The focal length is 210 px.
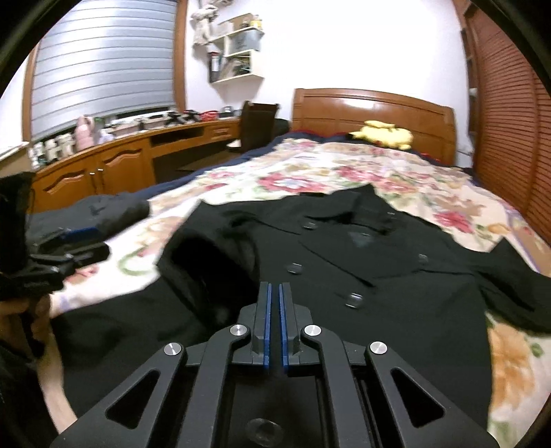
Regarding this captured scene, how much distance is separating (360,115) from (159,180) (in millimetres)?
1617

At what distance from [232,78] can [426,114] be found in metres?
1.729

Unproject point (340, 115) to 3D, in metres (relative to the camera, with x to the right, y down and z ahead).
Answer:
(0.548, -0.974, 1.594)

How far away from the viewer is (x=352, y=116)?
5.094 feet

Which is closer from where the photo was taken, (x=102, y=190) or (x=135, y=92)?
(x=102, y=190)

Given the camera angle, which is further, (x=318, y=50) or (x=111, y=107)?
(x=318, y=50)

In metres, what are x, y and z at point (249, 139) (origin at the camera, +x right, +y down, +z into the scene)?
(-0.168, -0.608, 1.335)

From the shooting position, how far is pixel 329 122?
164.5cm

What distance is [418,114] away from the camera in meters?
1.307

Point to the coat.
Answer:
[379, 276]

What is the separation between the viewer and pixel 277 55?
1579mm

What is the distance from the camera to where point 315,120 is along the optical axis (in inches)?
66.39

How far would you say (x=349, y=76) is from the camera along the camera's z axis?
1.442 meters

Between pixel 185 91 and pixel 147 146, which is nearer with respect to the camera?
pixel 147 146

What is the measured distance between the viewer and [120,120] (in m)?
1.166

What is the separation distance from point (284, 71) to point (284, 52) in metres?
0.211

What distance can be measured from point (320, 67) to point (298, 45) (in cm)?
33.9

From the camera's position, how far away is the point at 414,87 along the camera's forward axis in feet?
4.066
